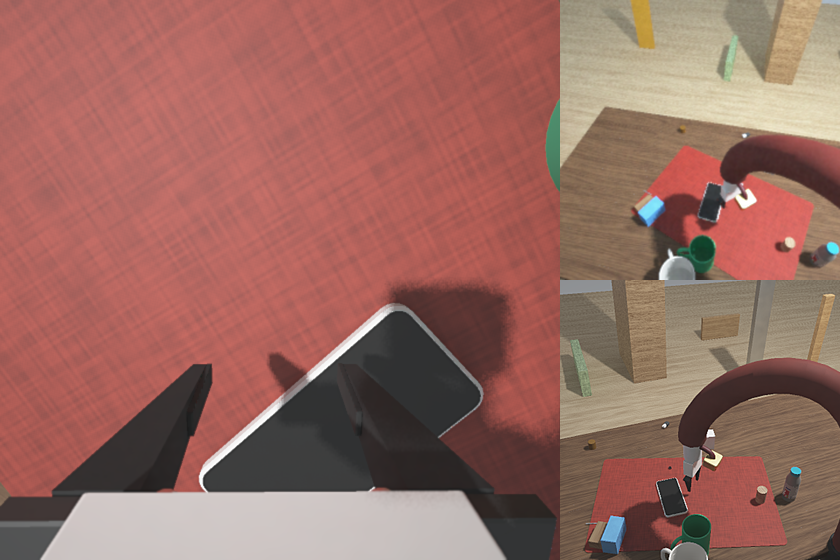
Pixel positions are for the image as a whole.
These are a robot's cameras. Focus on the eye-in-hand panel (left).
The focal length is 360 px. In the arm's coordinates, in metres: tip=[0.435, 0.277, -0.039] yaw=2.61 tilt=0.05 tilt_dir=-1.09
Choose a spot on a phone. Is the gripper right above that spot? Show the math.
Phone: at (318, 421)
Spot straight below the gripper: (279, 323)
Error right in the image: about 0.019 m
Error up in the image: about -0.049 m
Image right, in the arm's axes = (cos(yaw), sin(yaw)) = (cos(2.61), sin(2.61)) = (-0.862, 0.507)
Image up, in the arm's axes = (-sin(yaw), cos(yaw)) = (-0.507, -0.862)
Move = error right * image right + error up * image up = 0.019 * (-0.862, 0.507) + (-0.049) * (-0.507, -0.862) = (0.008, 0.052) m
Target = tip + move = (0.435, 0.277) + (0.008, 0.052) = (0.443, 0.329) m
Distance to move = sqrt(0.008^2 + 0.052^2) = 0.053 m
Lined up (within 0.02 m)? 0.053 >= 0.02, so no
